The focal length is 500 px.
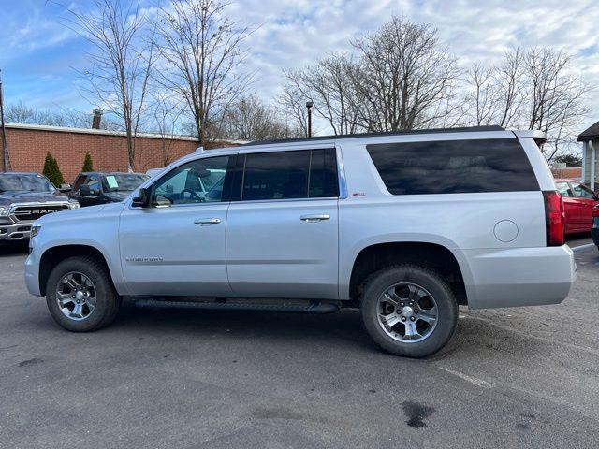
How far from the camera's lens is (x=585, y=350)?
183 inches

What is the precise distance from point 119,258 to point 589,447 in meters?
4.23

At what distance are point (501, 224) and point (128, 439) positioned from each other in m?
3.19

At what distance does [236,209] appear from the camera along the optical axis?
4789 millimetres

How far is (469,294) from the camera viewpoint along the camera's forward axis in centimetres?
429

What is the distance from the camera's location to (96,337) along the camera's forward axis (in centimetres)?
522

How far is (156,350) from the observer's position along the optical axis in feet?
15.8

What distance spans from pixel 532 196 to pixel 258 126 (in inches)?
1557

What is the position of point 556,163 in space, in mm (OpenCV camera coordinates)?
(23272, -5553, 45688)

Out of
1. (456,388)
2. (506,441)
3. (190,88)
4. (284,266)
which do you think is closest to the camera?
(506,441)

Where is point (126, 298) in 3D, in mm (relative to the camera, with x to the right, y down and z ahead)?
(-2350, 1013, 6863)

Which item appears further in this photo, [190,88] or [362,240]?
[190,88]

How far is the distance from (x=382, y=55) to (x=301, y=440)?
3003cm

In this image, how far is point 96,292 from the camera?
5242mm

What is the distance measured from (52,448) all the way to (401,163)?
3.38 m

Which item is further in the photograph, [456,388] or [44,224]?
[44,224]

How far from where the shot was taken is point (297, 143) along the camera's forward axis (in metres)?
4.82

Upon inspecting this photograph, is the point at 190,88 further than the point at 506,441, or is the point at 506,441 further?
the point at 190,88

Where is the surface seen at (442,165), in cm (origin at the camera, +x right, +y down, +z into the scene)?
(124, -52, 438)

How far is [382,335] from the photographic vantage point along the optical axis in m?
4.48

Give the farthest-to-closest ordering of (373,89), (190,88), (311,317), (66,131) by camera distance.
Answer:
1. (373,89)
2. (66,131)
3. (190,88)
4. (311,317)

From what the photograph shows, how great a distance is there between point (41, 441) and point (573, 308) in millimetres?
5811

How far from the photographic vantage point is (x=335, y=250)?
448 cm
